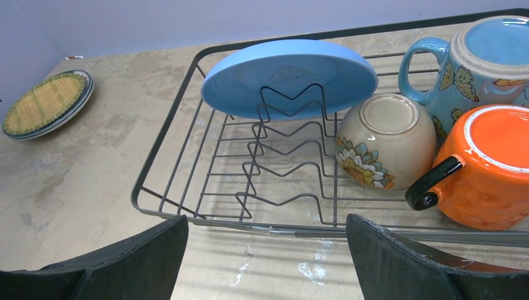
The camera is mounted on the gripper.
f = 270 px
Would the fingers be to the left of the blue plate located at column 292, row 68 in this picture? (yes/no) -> yes
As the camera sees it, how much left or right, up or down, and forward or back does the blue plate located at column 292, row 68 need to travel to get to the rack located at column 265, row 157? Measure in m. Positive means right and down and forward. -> (-0.032, 0.102, 0.088)
